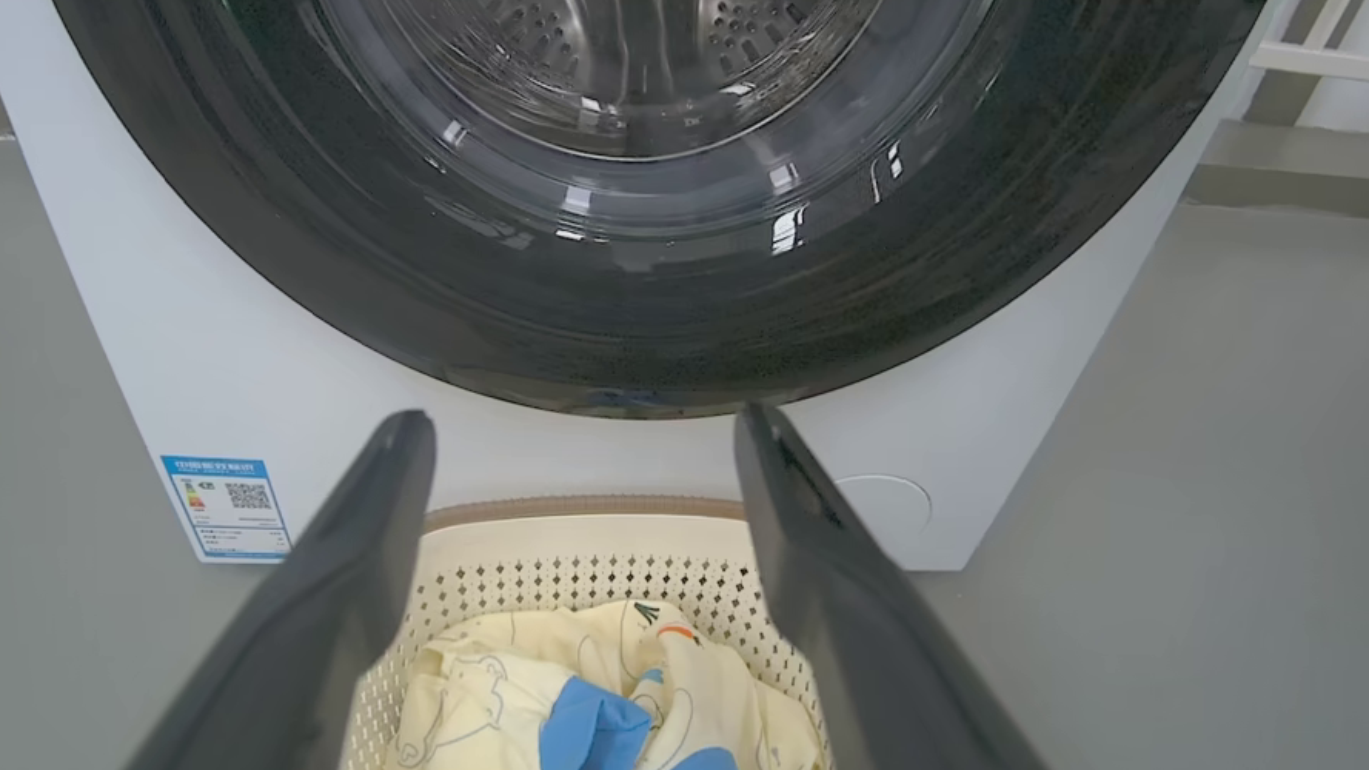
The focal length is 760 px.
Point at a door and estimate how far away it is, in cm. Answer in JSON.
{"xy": [133, 66], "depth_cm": 29.8}
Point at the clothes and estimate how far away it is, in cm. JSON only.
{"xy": [485, 713], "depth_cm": 38.3}
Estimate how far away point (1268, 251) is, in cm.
108.8
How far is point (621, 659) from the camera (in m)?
0.445
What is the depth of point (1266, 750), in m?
0.490
